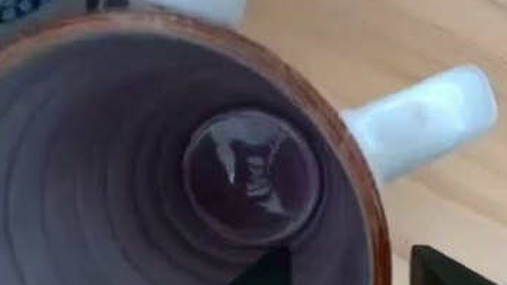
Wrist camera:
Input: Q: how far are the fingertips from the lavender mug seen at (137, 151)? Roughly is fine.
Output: Approximately 0.08 m
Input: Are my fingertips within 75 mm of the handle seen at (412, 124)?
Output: Yes
